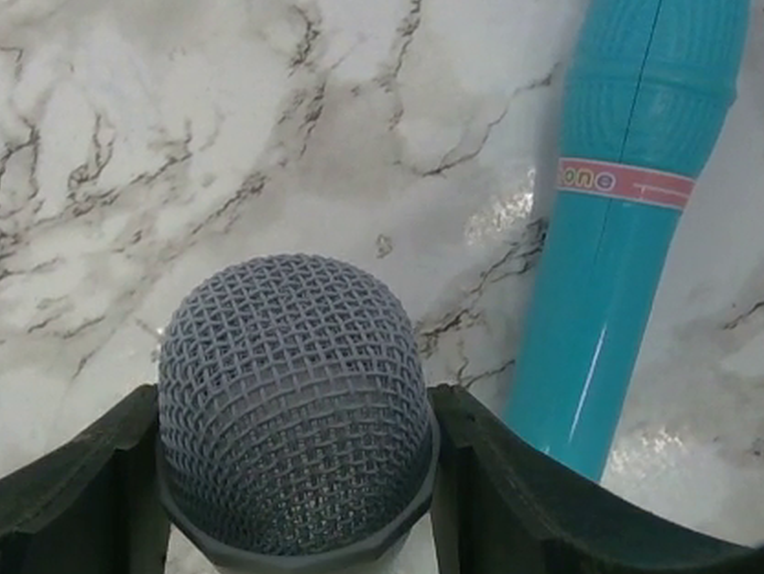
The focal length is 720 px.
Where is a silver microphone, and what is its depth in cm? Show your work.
Location: (299, 437)
Edges: (163, 499), (429, 499)
Apparent size = 429 − 163 = 266 px
Physical size ≈ 4.5 cm
Depth = focal length × physical size / apparent size = 720 × 4.5 / 266 = 12.2 cm
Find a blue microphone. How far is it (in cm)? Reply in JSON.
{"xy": [662, 39], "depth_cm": 18.6}
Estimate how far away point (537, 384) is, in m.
0.214
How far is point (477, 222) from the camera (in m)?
0.236
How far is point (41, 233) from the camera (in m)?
0.254
